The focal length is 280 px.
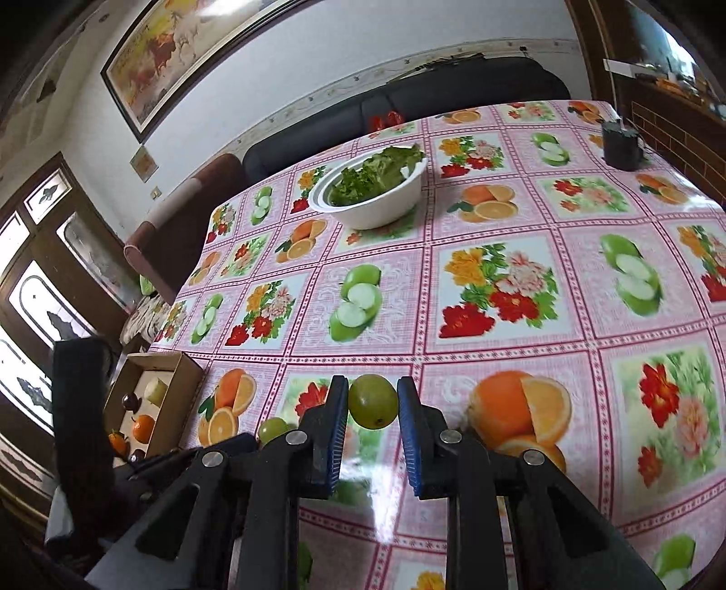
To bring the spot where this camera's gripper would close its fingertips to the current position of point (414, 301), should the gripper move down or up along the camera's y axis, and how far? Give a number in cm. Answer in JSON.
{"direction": "up", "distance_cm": 4.6}

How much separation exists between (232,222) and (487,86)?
1259mm

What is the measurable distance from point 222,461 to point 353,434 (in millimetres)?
122

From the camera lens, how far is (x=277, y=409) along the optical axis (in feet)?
0.692

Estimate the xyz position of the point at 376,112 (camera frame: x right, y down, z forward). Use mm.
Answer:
(27, -949, 1083)

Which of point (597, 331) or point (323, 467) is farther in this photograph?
point (597, 331)

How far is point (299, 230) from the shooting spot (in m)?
0.395

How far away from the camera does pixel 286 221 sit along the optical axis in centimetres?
42.4

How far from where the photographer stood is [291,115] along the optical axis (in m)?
1.341

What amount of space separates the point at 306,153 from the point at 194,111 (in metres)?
1.033

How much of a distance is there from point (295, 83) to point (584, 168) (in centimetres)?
163.8

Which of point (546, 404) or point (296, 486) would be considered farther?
point (546, 404)

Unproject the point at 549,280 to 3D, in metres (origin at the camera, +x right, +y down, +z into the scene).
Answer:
(0.137, -0.025, 0.182)

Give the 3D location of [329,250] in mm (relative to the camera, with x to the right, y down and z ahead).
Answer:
(-49, -73, 325)

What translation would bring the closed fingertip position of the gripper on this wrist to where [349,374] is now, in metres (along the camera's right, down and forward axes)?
(-0.017, 0.010, 0.078)

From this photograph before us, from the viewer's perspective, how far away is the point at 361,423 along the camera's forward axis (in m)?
0.115

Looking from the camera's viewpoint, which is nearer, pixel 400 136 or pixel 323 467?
pixel 323 467

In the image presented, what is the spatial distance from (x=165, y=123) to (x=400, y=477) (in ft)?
8.062

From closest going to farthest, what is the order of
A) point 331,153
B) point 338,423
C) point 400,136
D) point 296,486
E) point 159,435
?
point 296,486, point 338,423, point 159,435, point 400,136, point 331,153

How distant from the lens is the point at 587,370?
132 mm

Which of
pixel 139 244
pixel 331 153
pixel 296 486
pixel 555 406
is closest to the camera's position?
pixel 296 486

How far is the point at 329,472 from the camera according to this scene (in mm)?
69

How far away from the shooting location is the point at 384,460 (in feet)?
0.508

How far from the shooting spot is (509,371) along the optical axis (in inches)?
6.19

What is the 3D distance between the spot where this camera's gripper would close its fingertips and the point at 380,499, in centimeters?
7.4

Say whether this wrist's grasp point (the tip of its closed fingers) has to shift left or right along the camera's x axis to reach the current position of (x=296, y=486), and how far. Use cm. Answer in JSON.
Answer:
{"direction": "left", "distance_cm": 2.1}

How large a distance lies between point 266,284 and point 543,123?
0.482 m
